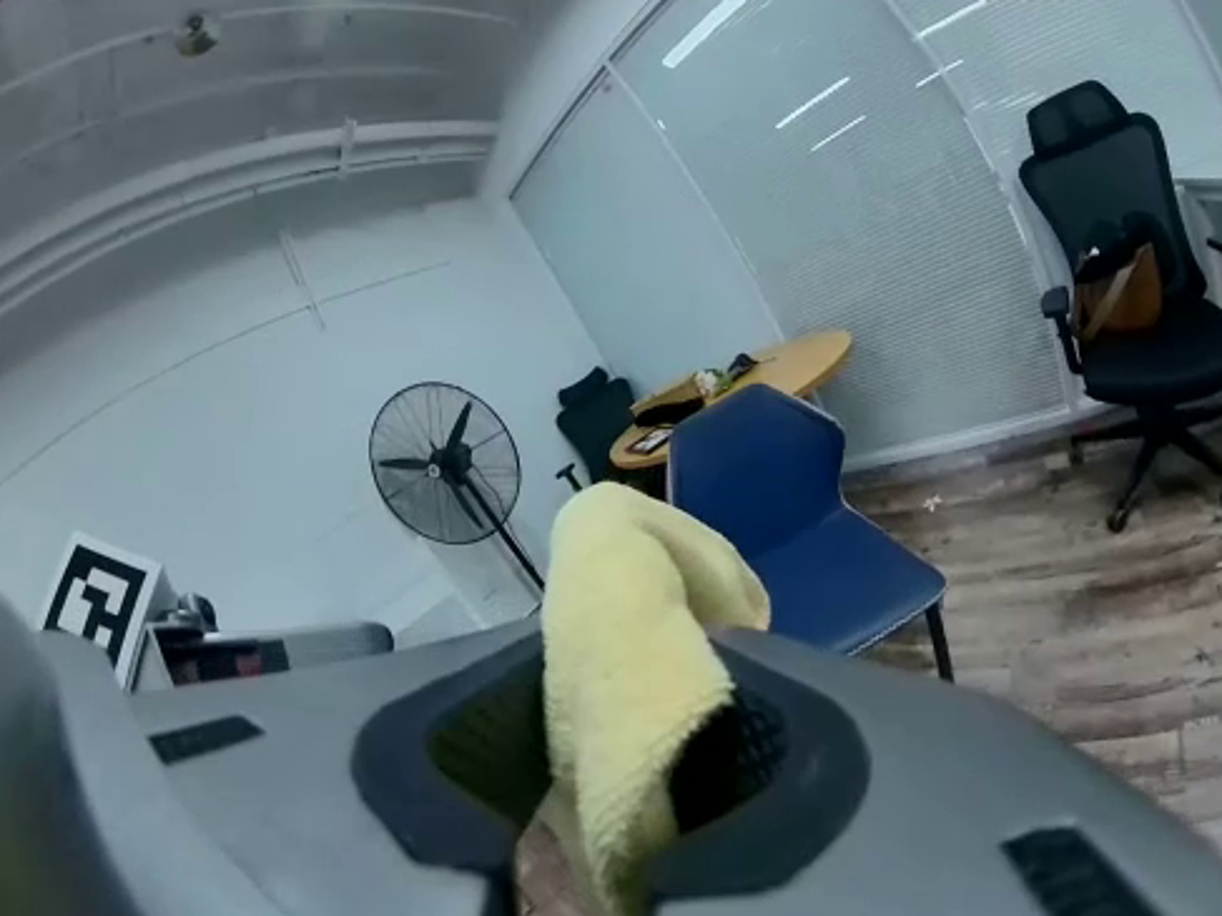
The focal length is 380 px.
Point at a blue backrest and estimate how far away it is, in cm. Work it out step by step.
Position in the image: (754, 465)
Edge pixels: (720, 402), (795, 533)
Span in pixels = sqrt((795 - 720)^2 + (533 - 402)^2) = 151 px
Real span: about 37.2 cm
Depth = focal length * real span / span in pixels = 380 * 37.2 / 151 = 93.6 cm
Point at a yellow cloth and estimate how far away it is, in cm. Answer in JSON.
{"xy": [641, 575], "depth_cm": 9.2}
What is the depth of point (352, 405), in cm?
161.3
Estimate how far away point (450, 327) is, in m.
1.981
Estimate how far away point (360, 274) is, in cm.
172.0
